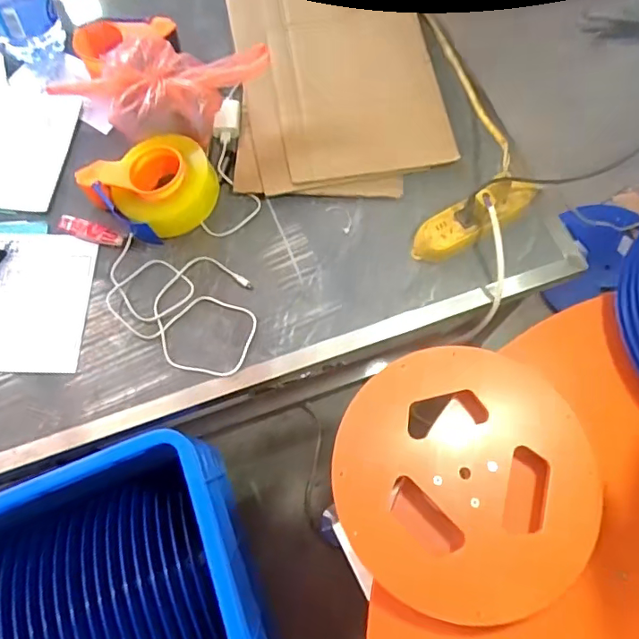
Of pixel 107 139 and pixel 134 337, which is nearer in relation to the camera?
pixel 134 337

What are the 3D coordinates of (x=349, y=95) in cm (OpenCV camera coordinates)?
(4.5, -33.8, 78.5)

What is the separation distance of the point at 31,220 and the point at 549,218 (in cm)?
74.8

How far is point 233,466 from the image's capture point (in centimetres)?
104.1

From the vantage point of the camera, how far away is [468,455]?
552mm

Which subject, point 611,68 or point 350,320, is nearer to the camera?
point 350,320

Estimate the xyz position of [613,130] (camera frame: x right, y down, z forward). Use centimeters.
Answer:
(86.1, -55.4, 152.5)

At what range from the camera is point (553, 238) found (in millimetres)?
737

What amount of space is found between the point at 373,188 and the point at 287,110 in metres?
0.179

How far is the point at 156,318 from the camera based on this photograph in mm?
697

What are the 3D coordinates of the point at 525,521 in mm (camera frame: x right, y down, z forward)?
(211, 206, 533)

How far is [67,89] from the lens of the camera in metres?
0.693

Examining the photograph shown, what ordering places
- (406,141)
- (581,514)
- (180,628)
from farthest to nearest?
(406,141), (180,628), (581,514)

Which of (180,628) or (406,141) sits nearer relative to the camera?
(180,628)

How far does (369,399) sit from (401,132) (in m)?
0.419

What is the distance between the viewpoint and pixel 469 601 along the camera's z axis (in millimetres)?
505

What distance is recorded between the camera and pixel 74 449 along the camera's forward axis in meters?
0.647

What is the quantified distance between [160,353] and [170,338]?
24 mm

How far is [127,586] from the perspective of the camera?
68.5 centimetres

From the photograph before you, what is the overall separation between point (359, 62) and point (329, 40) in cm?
6.6

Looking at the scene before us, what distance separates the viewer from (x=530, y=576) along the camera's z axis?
1.675 ft

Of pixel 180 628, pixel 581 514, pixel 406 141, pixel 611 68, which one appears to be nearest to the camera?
pixel 581 514

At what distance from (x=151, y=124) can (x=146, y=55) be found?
9.1cm
